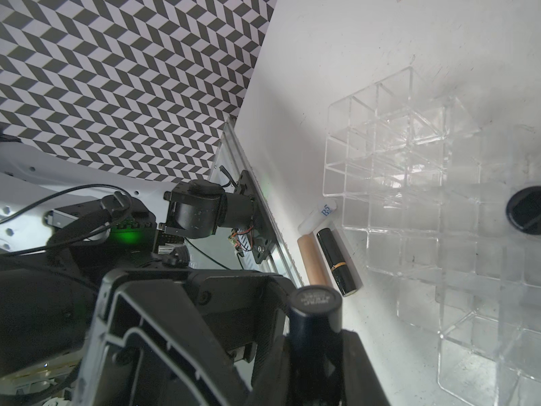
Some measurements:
Input: Could you estimate how far the spot at pixel (290, 187) is from the camera? Give it in centimetres. Answer in JSON.
Output: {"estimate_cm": 35.9}
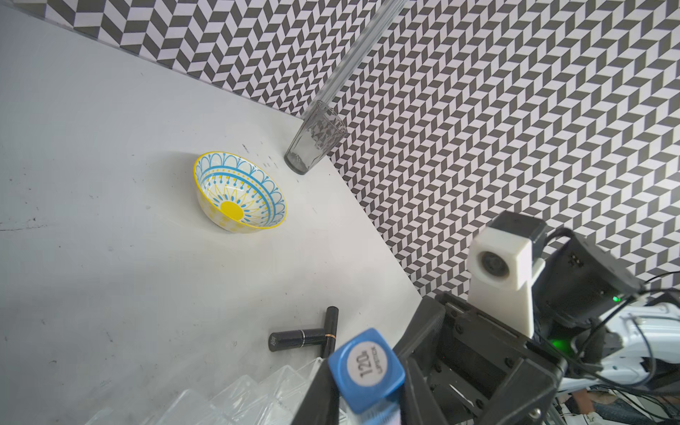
Input: Could you estimate how far the spot at pixel (339, 367) is from the camera? Give it in centimetres. Answer in JSON.
Output: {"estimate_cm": 7.8}
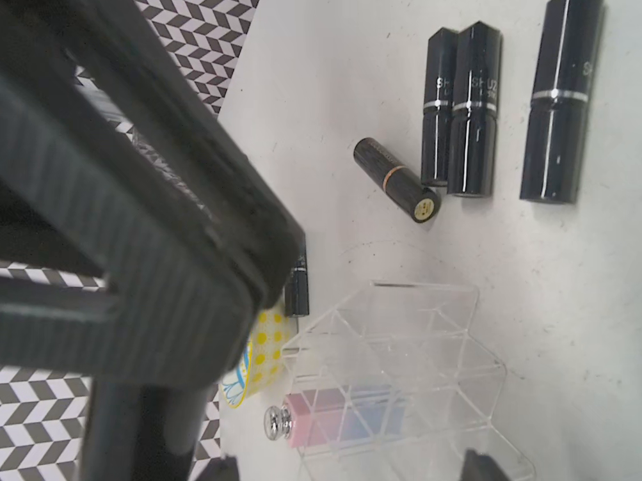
Input: Could you estimate how far the spot at pixel (351, 222) is from the camera? Give it in centimetres. Answer in JSON.
Output: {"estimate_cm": 30.5}
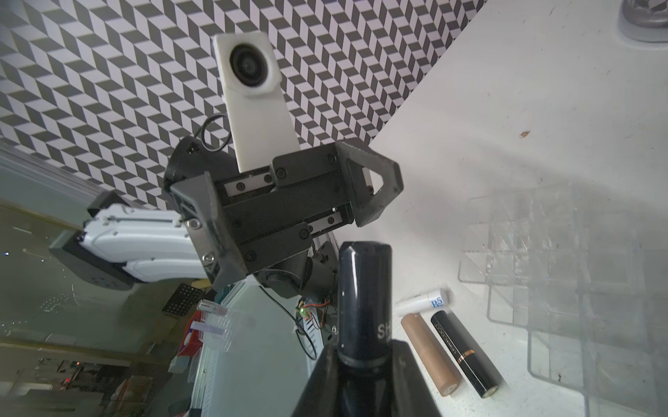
Input: Could you estimate how far the spot at pixel (390, 106) is from the camera? Give it in centimetres. Answer in JSON.
Output: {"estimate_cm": 58.7}
